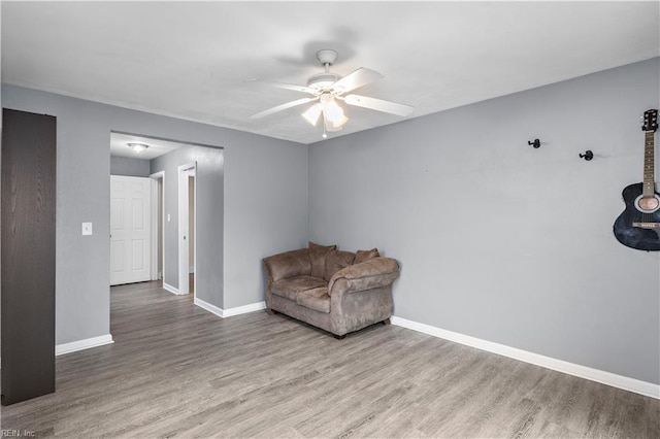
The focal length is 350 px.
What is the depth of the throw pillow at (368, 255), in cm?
425.4
